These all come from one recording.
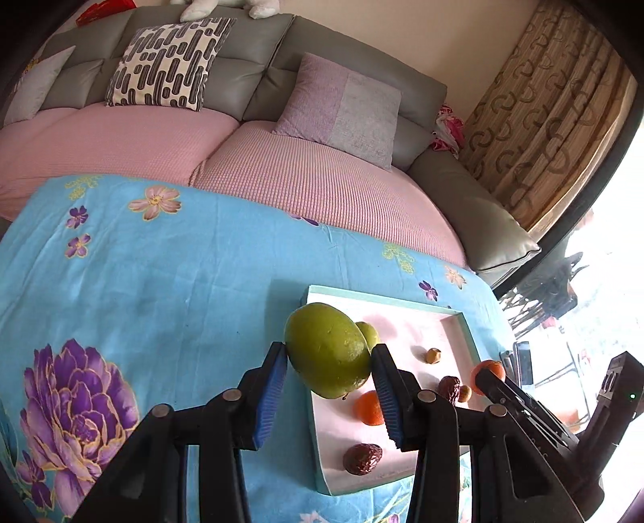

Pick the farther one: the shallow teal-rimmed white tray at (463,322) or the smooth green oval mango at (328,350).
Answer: The shallow teal-rimmed white tray.
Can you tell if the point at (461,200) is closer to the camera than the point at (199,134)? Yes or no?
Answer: No.
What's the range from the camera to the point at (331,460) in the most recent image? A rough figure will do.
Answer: 0.20 m.
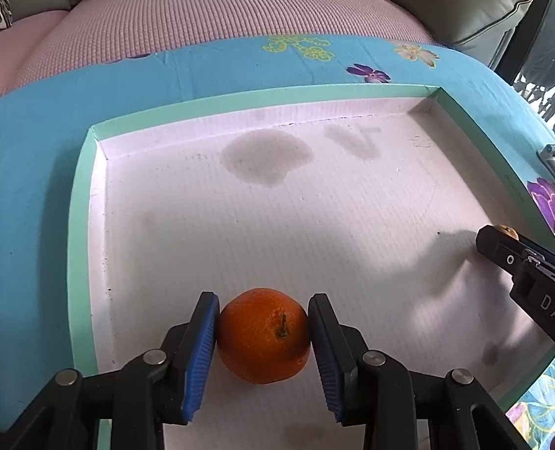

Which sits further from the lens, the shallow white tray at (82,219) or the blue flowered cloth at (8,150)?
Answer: The blue flowered cloth.
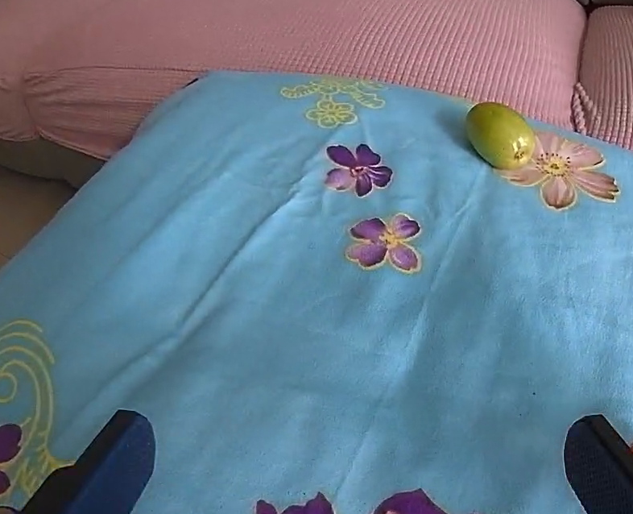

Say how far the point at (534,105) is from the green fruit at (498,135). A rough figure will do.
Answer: 0.15 m.
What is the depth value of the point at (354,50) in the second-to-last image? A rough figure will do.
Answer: 0.30 m.
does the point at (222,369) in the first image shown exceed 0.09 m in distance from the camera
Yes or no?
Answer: Yes.
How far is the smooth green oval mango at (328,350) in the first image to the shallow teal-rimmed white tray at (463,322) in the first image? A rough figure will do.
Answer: 0.37 m.
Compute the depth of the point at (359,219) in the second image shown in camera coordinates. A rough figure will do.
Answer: 0.18 m.
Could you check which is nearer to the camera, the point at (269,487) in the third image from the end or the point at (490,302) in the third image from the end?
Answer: The point at (269,487) in the third image from the end.
